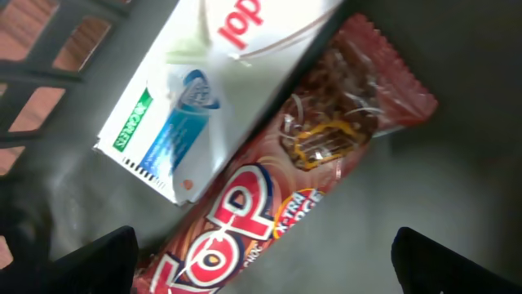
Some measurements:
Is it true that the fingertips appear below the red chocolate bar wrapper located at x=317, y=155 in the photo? Yes.
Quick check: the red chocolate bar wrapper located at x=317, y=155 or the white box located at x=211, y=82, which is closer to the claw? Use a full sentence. If you compare the red chocolate bar wrapper located at x=317, y=155 and the white box located at x=211, y=82, the one nearest the gripper jaws is the red chocolate bar wrapper.
